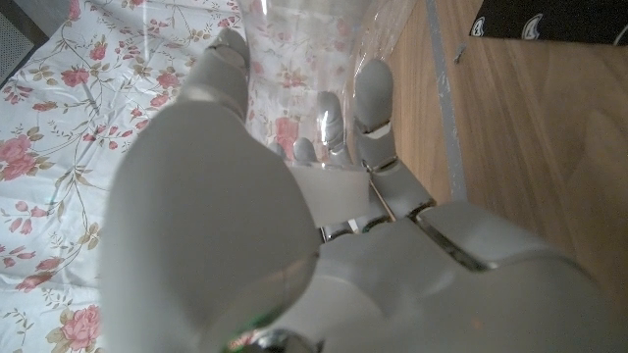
point-to-point distance the spot at (512,41)–the spot at (402,90) (m):
0.199
direct distance the spot at (109,126)–the spot at (445,151) (m):
0.666
the spot at (520,75)/the spot at (363,141) closer to camera:
spot at (363,141)
